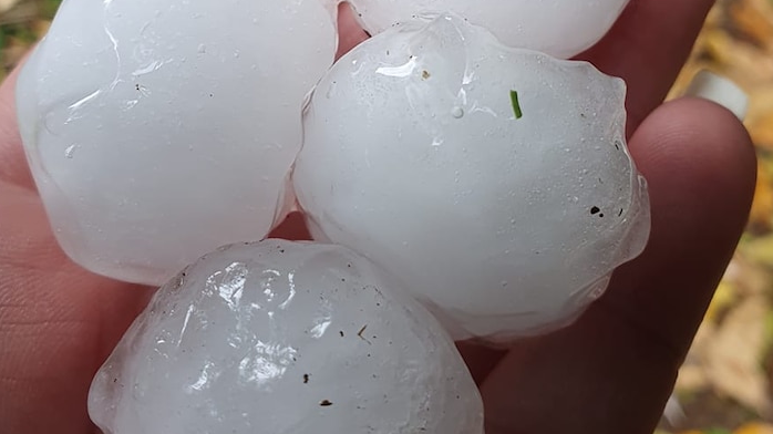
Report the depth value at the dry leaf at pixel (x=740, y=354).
882 millimetres
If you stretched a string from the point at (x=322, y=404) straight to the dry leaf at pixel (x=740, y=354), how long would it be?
343 millimetres
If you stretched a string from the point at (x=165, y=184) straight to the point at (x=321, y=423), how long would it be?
105 millimetres
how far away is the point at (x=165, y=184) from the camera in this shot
643 millimetres
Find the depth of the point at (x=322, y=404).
596 millimetres
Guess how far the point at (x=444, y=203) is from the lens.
626 millimetres
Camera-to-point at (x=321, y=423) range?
595 millimetres
